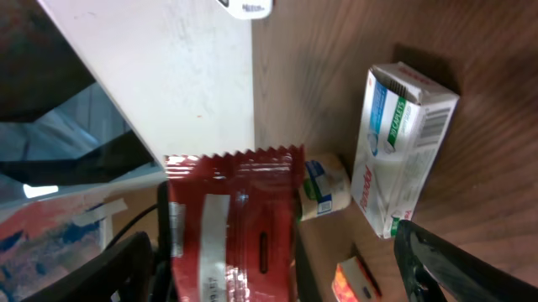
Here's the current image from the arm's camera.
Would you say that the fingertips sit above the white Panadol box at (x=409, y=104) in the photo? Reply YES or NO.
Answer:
NO.
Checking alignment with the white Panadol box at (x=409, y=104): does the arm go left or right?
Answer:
Right.
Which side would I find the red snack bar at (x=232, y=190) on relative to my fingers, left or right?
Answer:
Left.
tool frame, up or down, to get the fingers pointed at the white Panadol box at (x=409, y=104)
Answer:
Up.
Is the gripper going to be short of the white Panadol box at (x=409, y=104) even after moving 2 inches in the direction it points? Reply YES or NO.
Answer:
YES.
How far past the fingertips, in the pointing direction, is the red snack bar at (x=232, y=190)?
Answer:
Approx. 0.015 meters.
